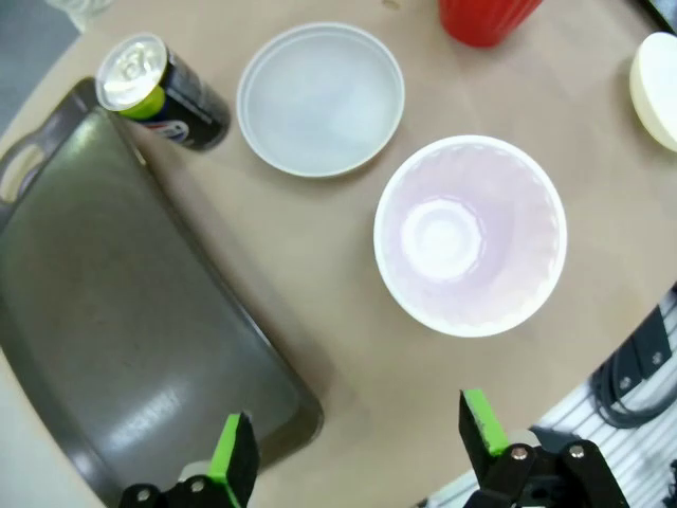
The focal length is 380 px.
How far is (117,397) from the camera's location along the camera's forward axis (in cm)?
28.9

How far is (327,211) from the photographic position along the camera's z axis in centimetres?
29.0

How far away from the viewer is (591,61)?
285 mm

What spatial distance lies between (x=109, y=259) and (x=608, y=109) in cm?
48.4

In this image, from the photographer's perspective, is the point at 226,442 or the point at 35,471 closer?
the point at 226,442

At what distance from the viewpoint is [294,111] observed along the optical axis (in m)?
0.276

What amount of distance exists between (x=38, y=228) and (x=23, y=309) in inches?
3.22

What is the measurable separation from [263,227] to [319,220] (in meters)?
0.043

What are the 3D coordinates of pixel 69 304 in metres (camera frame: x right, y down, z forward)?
(-0.231, 0.037, 0.284)

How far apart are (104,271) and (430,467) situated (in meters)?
0.330

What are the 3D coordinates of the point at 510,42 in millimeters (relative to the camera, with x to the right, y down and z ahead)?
(165, -201, 284)

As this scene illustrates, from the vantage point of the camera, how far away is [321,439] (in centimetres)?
30.0

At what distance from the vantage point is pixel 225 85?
0.284 meters

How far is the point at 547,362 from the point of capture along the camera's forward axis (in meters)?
0.298

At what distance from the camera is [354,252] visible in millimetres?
291

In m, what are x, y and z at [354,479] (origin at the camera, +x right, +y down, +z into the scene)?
(0.022, 0.193, 0.304)

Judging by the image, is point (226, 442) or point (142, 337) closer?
point (226, 442)

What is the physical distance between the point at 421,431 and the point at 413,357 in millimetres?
70

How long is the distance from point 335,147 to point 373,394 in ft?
0.645

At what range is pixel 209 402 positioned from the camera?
29.1 centimetres
